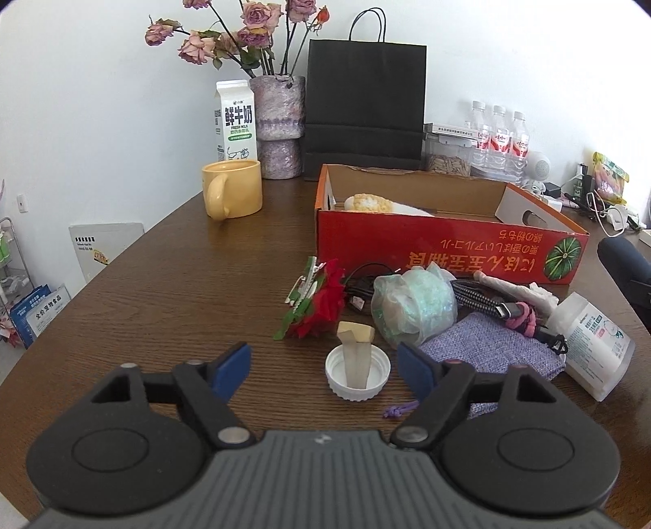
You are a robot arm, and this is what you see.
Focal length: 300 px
- Which object, the spot at (264, 338) or the spot at (292, 277), has more distance to the camera?
- That would be the spot at (292, 277).
- I want to know how far the spot at (241, 34) is from the camera.
- It's about 427 mm away.
- What's the distance to the spot at (547, 168) from the camera position?
- Maybe 614 mm.
- What is the distance between the camera and the spot at (163, 197)?
- Roughly 819 mm.
- What is the true 3D distance from the spot at (238, 191) to the spot at (292, 277)?
- Roughly 201 mm in a straight line.
